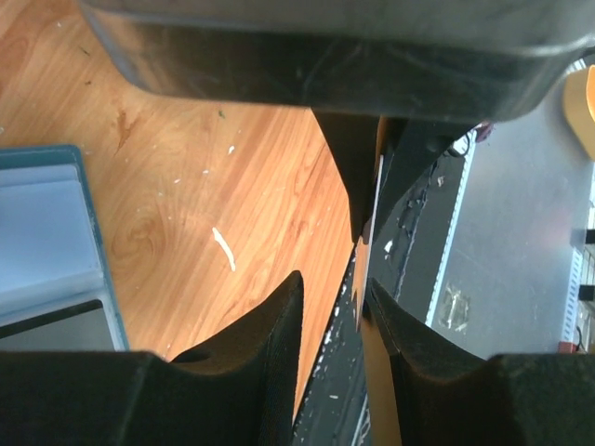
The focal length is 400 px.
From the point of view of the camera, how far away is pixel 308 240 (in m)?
0.330

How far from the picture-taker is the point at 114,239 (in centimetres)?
25.0

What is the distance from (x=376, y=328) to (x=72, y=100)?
0.230 meters

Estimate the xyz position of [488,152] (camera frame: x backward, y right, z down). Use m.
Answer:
(-0.500, 0.248, -0.091)

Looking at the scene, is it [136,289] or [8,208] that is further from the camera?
[136,289]

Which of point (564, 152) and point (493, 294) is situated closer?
point (493, 294)

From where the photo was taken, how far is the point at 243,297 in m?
0.294

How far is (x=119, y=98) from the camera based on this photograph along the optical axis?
0.256 meters

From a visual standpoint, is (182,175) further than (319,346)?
No

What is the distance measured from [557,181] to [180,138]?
610 millimetres

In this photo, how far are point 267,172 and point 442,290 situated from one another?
0.788 feet

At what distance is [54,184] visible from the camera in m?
0.225

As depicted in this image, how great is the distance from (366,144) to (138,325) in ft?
0.650

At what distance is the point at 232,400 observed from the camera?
0.165 feet

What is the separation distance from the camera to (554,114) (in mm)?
626

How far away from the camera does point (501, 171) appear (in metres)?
0.517

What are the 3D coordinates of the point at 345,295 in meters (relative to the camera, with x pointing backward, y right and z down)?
(-0.351, 0.043, 0.063)

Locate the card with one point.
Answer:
(367, 265)
